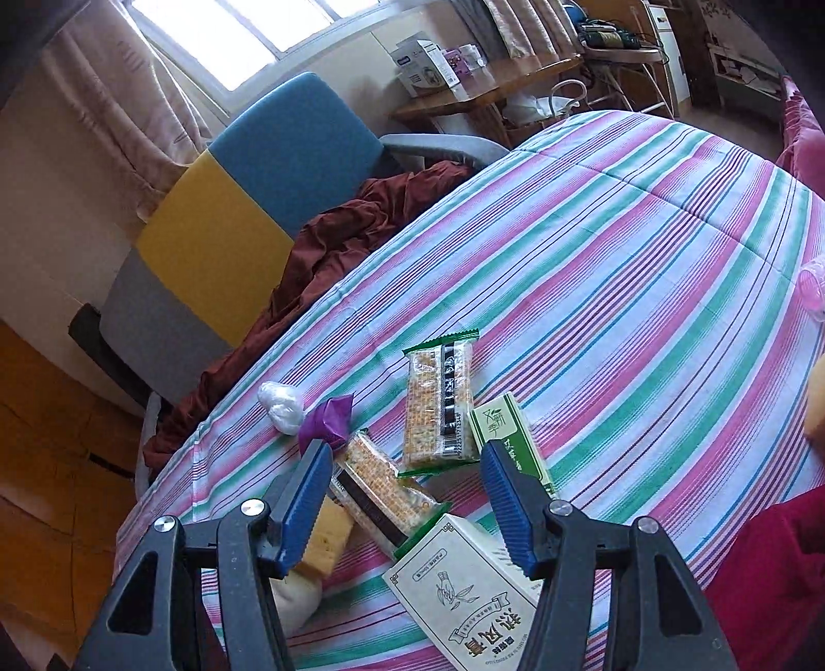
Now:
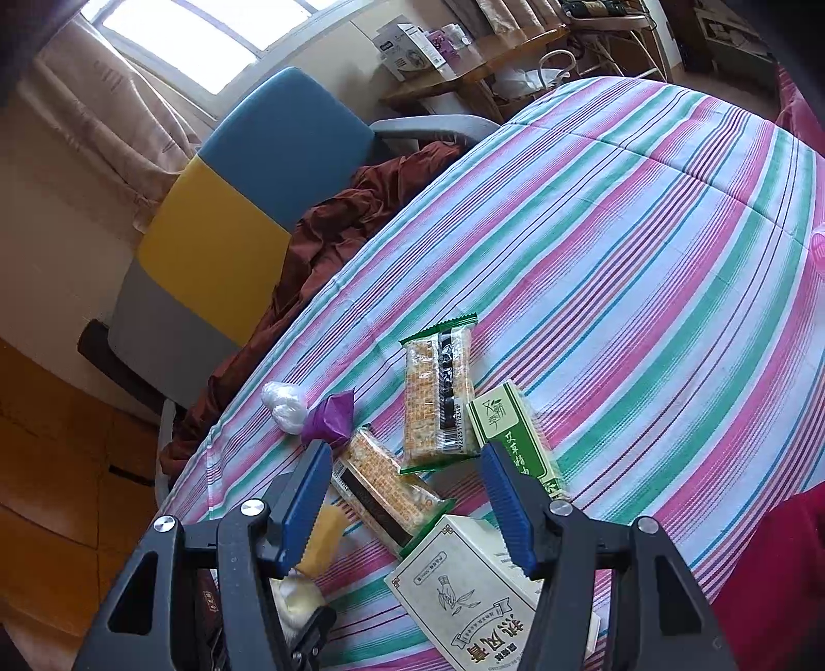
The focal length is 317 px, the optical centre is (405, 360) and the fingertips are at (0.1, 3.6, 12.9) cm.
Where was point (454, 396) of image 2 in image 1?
[455, 405]
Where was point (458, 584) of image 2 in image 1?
[457, 579]
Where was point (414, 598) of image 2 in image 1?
[412, 595]
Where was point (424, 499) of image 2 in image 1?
[421, 501]
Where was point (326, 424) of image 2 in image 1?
[325, 426]
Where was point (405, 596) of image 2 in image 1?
[403, 593]
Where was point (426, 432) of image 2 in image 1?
[426, 437]
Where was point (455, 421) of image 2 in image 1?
[454, 428]
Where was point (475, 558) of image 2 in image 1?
[474, 554]
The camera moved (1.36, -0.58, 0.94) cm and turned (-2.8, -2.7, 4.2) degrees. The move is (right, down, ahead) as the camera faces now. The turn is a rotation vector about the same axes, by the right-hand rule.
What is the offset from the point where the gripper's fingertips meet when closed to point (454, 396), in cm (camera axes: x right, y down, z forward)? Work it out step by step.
Match in image 1: (455, 405)
Lens distortion: small
Corrected for the turn = (455, 405) rotated by (2.8, 2.7, -4.2) degrees = (473, 385)
Disparity in x = 473 - 454 = 19 px
Pixels from centre = 473 - 405 = 68 px
Depth = (focal length × move right - pixels from centre × move ahead) / disparity = (317 × 1.36 - 68 × 0.94) / 19 = (431.12 - 63.92) / 19 = 367.2 / 19 = 19.3 cm
Right of the camera = (x - centre x) × depth / focal length = (454 - 405) × 19.3 / 317 = 3.0 cm
Down from the camera = (y - centre y) × depth / focal length = (396 - 360) × 19.3 / 317 = 2.2 cm
From the fingertips = (right, down, depth) - fingertips = (3.0, 2.2, 19.3) - (0.1, 3.6, 12.9) = (2.9, -1.4, 6.4) cm
Would closing now pinch that exact spot? no
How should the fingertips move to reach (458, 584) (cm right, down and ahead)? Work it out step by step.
Match in image 1: (457, 579)
Lens distortion: too large to triangulate
Depth ≈ 11.3 cm
Right of the camera ≈ 2.3 cm
Down from the camera ≈ 9.9 cm
From the fingertips = (right, down, depth) - fingertips = (2.3, 9.9, 11.3) - (0.1, 3.6, 12.9) = (2.2, 6.3, -1.6) cm
Would closing now pinch that exact spot? no
